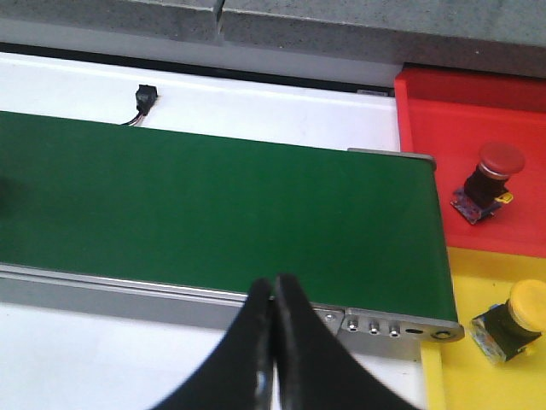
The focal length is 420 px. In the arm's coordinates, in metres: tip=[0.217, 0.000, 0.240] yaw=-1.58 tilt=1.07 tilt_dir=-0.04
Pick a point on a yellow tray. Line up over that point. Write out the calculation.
Yellow tray: pixel (477, 376)
Spot straight below the gripper: below the image
Offset right in the image ≈ 0.163 m
Offset up in the image ≈ 0.053 m
Image right, in the arm's axes = (cos(yaw), sin(yaw)) = (cos(-1.58), sin(-1.58)) = (-0.009, -1.000)
Image up, in the arm's axes = (-sin(yaw), cos(yaw)) = (1.000, -0.009)
Move = offset right × image right + offset up × image up = 0.163 × (-0.009, -1.000) + 0.053 × (1.000, -0.009) = (0.052, -0.163) m
Target = tip + move = (0.217, 0.000) + (0.052, -0.163) = (0.269, -0.163) m
Length of the move = √(0.052² + (-0.163)²) = 0.171 m
Already lined up (within 0.02 m)? 0.171 ≥ 0.02, so no
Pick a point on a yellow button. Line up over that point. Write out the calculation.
Yellow button: pixel (512, 325)
Spot straight below the gripper: below the image
Offset right in the image ≈ 0.173 m
Offset up in the image ≈ 0.072 m
Image right, in the arm's axes = (cos(yaw), sin(yaw)) = (cos(-1.58), sin(-1.58)) = (-0.009, -1.000)
Image up, in the arm's axes = (-sin(yaw), cos(yaw)) = (1.000, -0.009)
Move = offset right × image right + offset up × image up = 0.173 × (-0.009, -1.000) + 0.072 × (1.000, -0.009) = (0.070, -0.174) m
Target = tip + move = (0.217, 0.000) + (0.070, -0.174) = (0.287, -0.174) m
Length of the move = √(0.070² + (-0.174)²) = 0.188 m
Already lined up (within 0.02 m)? 0.188 ≥ 0.02, so no
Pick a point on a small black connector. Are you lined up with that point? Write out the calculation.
Small black connector: pixel (144, 96)
Spot straight below the gripper: below the image
Offset right in the image ≈ -0.141 m
Offset up in the image ≈ 0.361 m
Image right, in the arm's axes = (cos(yaw), sin(yaw)) = (cos(-1.58), sin(-1.58)) = (-0.009, -1.000)
Image up, in the arm's axes = (-sin(yaw), cos(yaw)) = (1.000, -0.009)
Move = offset right × image right + offset up × image up = -0.141 × (-0.009, -1.000) + 0.361 × (1.000, -0.009) = (0.362, 0.138) m
Target = tip + move = (0.217, 0.000) + (0.362, 0.138) = (0.579, 0.138) m
Length of the move = √(0.362² + 0.138²) = 0.387 m
Lined up (within 0.02 m)? 0.387 ≥ 0.02, so no
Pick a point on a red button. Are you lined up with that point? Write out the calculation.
Red button: pixel (485, 181)
Spot straight below the gripper: below the image
Offset right in the image ≈ 0.196 m
Offset up in the image ≈ 0.202 m
Image right, in the arm's axes = (cos(yaw), sin(yaw)) = (cos(-1.58), sin(-1.58)) = (-0.009, -1.000)
Image up, in the arm's axes = (-sin(yaw), cos(yaw)) = (1.000, -0.009)
Move = offset right × image right + offset up × image up = 0.196 × (-0.009, -1.000) + 0.202 × (1.000, -0.009) = (0.200, -0.198) m
Target = tip + move = (0.217, 0.000) + (0.200, -0.198) = (0.417, -0.198) m
Length of the move = √(0.200² + (-0.198)²) = 0.281 m
Lined up (within 0.02 m)? 0.281 ≥ 0.02, so no
